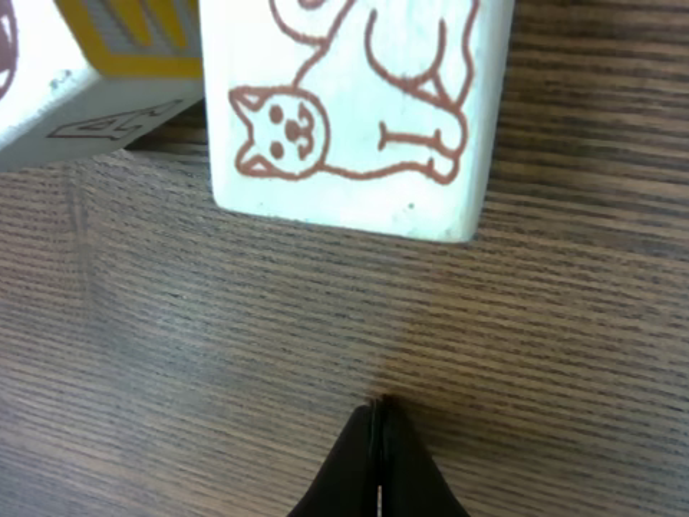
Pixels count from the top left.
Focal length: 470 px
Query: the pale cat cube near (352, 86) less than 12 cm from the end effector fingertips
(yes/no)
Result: yes
